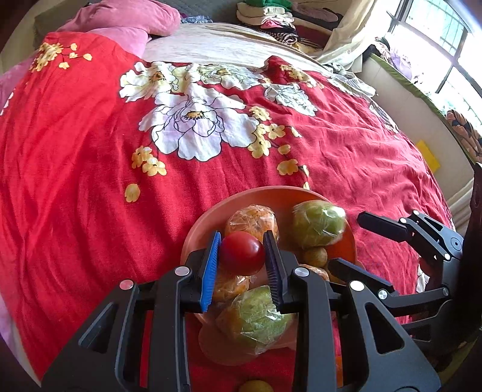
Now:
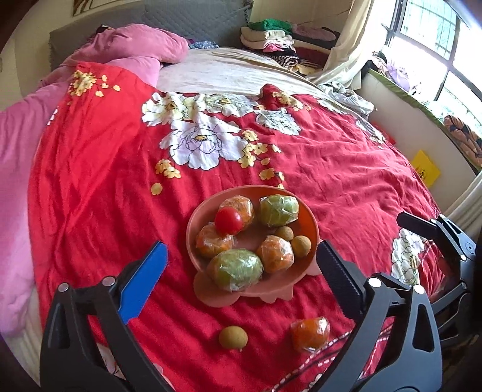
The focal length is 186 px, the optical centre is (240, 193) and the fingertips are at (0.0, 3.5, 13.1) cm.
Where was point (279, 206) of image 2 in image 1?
[320, 226]
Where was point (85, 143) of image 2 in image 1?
[40, 131]
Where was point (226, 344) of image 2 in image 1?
out of view
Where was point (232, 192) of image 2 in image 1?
[244, 198]
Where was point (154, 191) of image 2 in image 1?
[129, 196]
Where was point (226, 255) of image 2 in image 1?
[246, 308]
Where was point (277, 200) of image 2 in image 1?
[317, 215]
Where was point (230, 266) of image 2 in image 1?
[256, 329]
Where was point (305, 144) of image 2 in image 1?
[327, 129]
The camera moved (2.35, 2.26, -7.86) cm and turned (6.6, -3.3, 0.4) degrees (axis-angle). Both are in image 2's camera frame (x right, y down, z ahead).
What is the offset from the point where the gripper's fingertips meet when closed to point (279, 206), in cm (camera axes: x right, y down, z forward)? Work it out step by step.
Same point in image 1: (320, 226)
Lens distortion: small
With the camera's turn undone = (320, 226) rotated by (-6.6, 3.3, -0.4) degrees = (336, 249)
Disparity in x = 336 - 279 = 57 px
Pixels from centre = 336 - 240 = 96 px
Depth = (focal length * move right - pixels from centre * move ahead) / disparity = (186 * 2.35 - 96 * (-7.86)) / 57 = (437.1 - (-754.56)) / 57 = 1191.66 / 57 = 20.9 cm
Right of the camera = (x - centre x) * depth / focal length = (279 - 240) * 20.9 / 186 = 4.4 cm
Down from the camera = (y - centre y) * depth / focal length = (206 - 193) * 20.9 / 186 = 1.5 cm
Offset = (right, down, depth) - fingertips = (4.4, 1.5, 20.9) - (0.0, 3.5, 13.1) = (4.4, -2.0, 7.8) cm
Between the fingers? no
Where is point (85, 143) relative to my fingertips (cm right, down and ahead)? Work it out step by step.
Same point in image 1: (40, 131)
Lens distortion: too large to triangulate
Depth by eye ≈ 19.6 cm
Right of the camera ≈ -23.2 cm
Down from the camera ≈ -7.3 cm
Offset = (right, down, depth) - fingertips = (-23.2, -7.3, 19.6) - (0.0, 3.5, 13.1) = (-23.2, -10.8, 6.5) cm
Between the fingers? no
